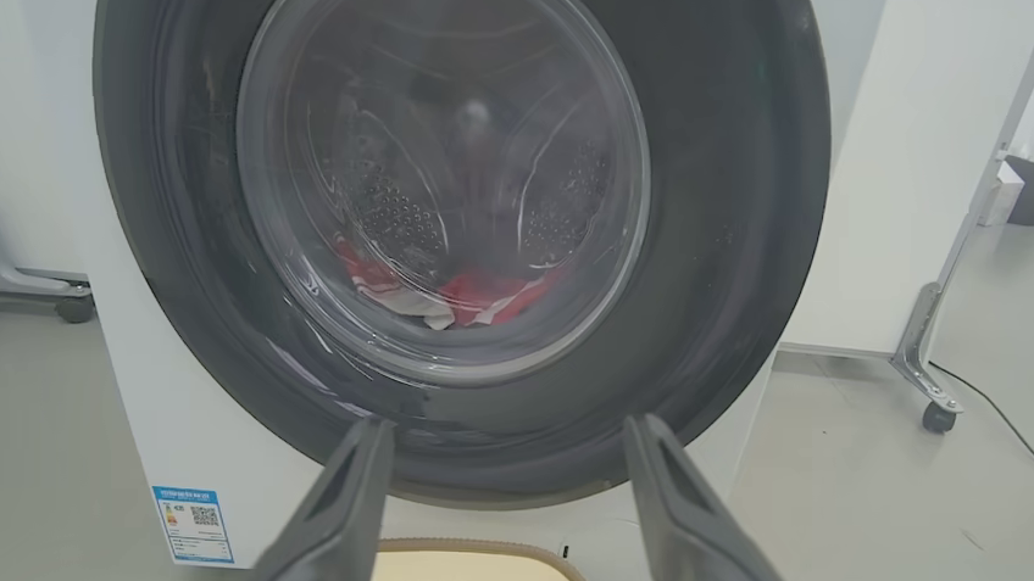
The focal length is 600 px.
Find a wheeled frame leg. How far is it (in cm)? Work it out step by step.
Position in the image: (939, 417)
Endpoints: (914, 306), (933, 431)
Span in pixels = √((933 − 914)² + (431 − 306)²) = 126 px
Physical span ≈ 22.5 cm
Distance = focal length × physical span / span in pixels = 600 × 22.5 / 126 = 107.1 cm
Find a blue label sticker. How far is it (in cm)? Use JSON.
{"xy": [185, 506], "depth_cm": 56.4}
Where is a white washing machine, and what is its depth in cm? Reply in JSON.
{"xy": [440, 122], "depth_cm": 46.0}
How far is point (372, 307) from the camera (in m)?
0.504
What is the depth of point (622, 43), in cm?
37.5
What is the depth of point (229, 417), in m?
0.514
